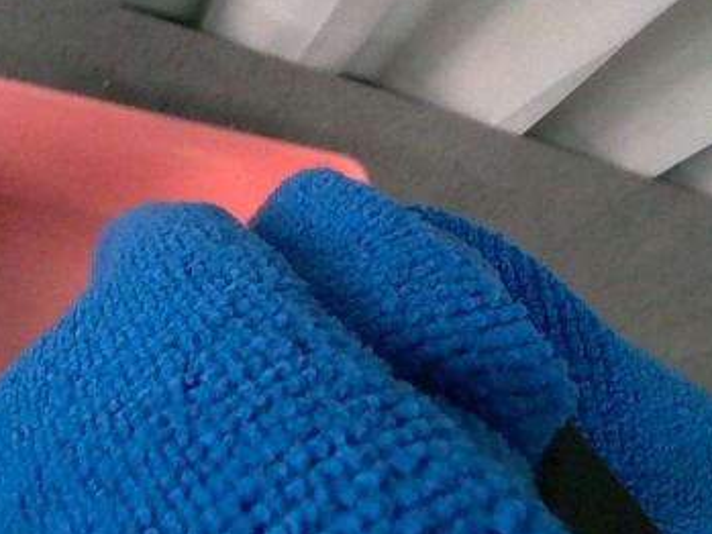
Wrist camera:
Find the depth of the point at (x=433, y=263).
0.080 m
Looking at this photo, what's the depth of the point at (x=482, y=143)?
0.601 m
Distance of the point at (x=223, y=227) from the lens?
0.088 m
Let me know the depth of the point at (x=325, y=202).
0.091 m
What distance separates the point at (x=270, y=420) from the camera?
0.068 m
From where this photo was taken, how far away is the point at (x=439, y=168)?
0.575 m
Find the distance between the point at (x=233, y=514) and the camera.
0.066 m
